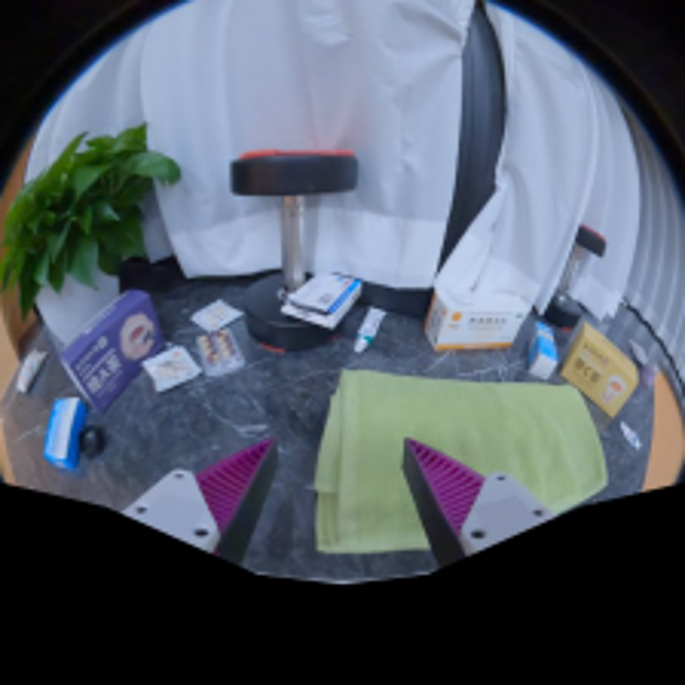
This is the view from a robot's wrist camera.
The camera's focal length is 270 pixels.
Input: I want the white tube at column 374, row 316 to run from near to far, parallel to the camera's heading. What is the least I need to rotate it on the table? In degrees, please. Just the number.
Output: 14
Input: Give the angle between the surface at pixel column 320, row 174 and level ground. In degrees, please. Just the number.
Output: 86
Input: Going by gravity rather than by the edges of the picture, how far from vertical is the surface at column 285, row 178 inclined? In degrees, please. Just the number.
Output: 1
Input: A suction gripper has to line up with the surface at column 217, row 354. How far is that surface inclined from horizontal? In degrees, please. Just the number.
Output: 2
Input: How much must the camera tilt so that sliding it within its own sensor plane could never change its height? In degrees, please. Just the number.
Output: 50
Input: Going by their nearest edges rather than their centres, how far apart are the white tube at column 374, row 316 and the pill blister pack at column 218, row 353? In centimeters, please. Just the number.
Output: 16.1
